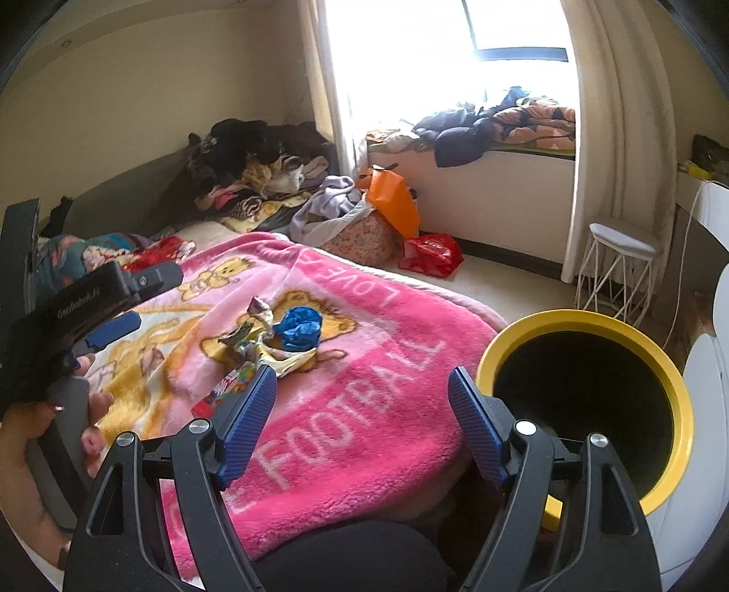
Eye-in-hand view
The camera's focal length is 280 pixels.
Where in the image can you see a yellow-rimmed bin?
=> 587,387
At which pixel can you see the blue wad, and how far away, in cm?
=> 299,328, 34.8 cm
